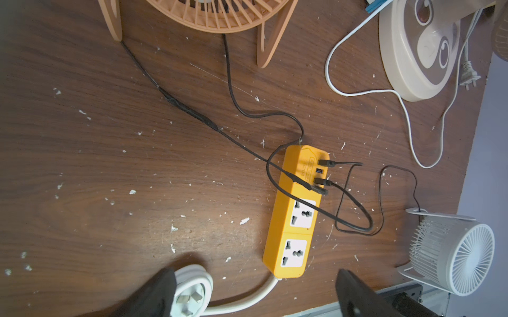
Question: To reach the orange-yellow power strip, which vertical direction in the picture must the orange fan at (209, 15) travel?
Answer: Down.

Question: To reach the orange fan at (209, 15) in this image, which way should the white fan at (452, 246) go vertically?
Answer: Up.

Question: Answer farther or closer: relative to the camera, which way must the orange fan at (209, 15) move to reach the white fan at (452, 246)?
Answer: Farther.

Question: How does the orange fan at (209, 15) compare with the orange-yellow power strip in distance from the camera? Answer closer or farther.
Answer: Closer.

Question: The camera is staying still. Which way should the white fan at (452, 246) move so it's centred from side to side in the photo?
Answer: Left.

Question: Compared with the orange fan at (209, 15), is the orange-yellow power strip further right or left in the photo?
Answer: Right.

